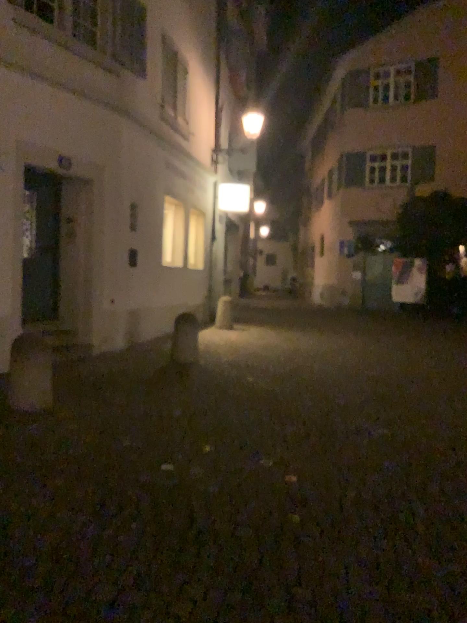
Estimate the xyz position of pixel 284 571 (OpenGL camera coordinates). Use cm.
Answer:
(25, -129, -254)

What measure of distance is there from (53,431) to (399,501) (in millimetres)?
2645

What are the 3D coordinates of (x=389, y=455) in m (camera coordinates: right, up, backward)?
(1.25, -1.20, -4.20)

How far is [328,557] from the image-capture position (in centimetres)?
270

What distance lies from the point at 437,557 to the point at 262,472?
50.8 inches

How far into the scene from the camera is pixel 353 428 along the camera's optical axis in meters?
4.82

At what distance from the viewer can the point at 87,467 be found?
3598 millimetres

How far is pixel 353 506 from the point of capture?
10.8 feet

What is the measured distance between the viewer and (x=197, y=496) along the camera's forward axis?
328cm

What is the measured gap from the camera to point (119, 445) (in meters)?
4.03

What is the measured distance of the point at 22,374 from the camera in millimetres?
4746

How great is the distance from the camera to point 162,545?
2.73 m

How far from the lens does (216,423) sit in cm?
471

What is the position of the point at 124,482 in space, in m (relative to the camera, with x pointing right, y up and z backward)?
(-0.70, -1.15, -3.42)
